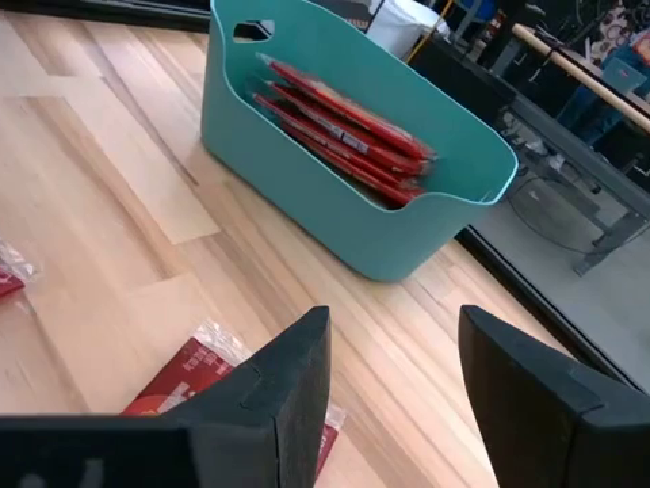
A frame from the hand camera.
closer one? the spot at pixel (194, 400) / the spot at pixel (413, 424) spot at pixel (194, 400)
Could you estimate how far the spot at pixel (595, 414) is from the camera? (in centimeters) 5.6
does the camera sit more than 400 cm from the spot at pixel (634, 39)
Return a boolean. False
